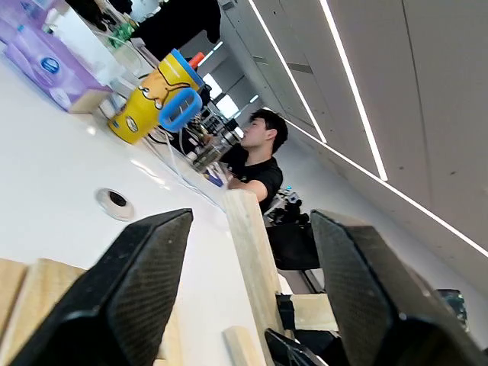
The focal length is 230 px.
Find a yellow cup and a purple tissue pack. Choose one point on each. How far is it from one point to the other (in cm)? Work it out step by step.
Yellow cup: at (173, 75), depth: about 44.9 cm
Purple tissue pack: at (36, 51), depth: about 34.1 cm
Difference across the image: about 17.5 cm
Depth difference = 44.9 - 34.1 = 10.8 cm
Distance = sqrt(difference across the image^2 + depth difference^2) = sqrt(17.5^2 + 10.8^2) = 20.6 cm
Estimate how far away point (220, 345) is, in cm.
29.2
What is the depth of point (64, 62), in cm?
35.5
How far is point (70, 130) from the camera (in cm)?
35.0
